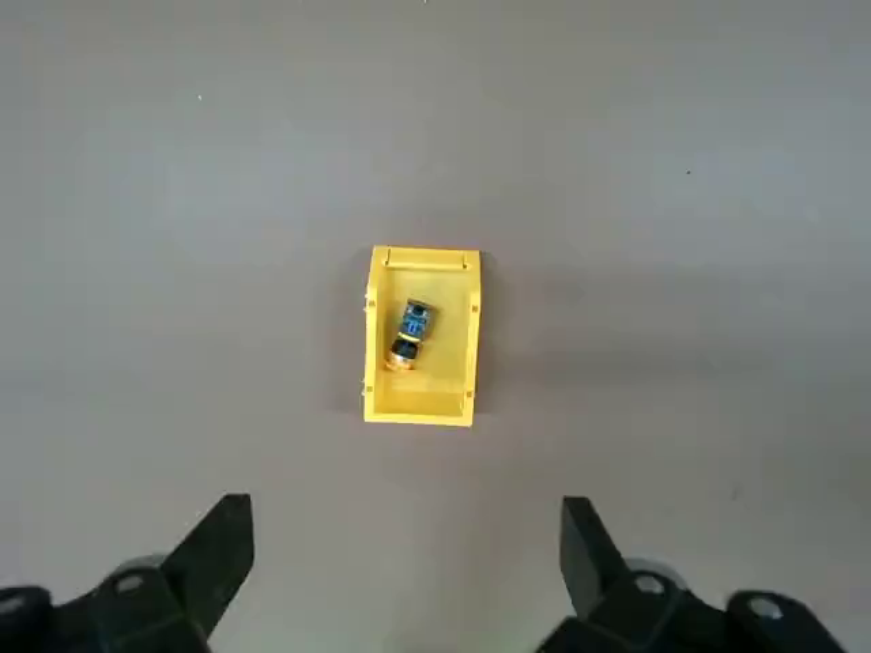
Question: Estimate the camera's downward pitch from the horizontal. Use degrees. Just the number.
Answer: 79

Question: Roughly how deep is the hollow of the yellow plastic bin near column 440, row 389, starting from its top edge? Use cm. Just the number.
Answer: 7.0

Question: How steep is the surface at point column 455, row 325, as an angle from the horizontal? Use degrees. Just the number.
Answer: 2

